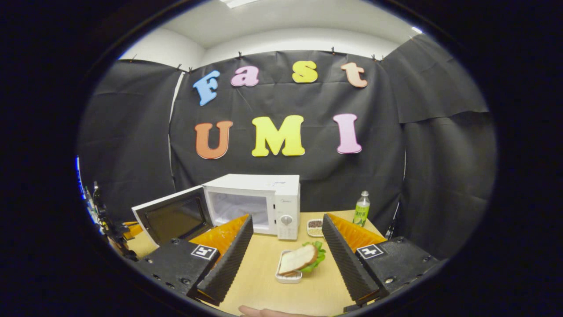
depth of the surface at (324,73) 82.8 cm
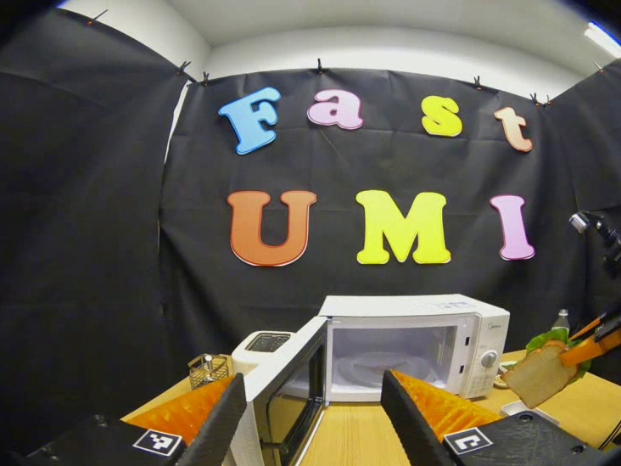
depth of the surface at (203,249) 87.4 cm
